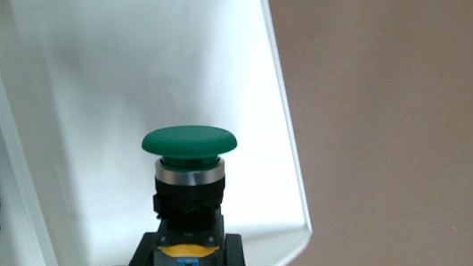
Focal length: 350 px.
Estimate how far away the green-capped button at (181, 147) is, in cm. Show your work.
True span ≈ 3.9 cm
Opposite edges: (142, 147), (234, 147)
Span in the image = 234 - 142 = 92 px
Depth = focal length * true span / span in the image = 350 * 3.9 / 92 = 14.8 cm
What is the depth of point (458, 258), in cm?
35.0
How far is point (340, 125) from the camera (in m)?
0.33
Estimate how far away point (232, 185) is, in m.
0.26
